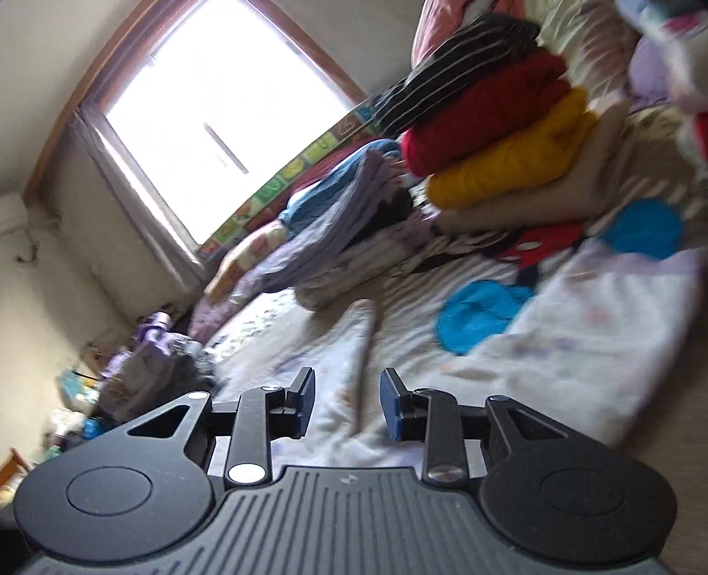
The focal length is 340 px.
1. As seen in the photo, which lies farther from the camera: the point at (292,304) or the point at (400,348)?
The point at (292,304)
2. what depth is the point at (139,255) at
1.89 m
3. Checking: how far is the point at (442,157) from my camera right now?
0.33 m
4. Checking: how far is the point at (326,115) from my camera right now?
1.70 m
